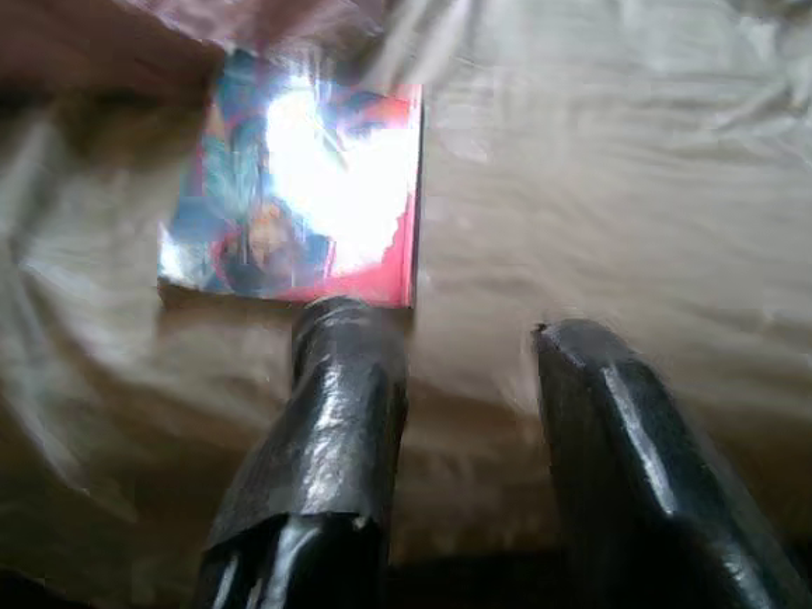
the book est. width (m) = 0.153
the book camera range (m) = 0.383
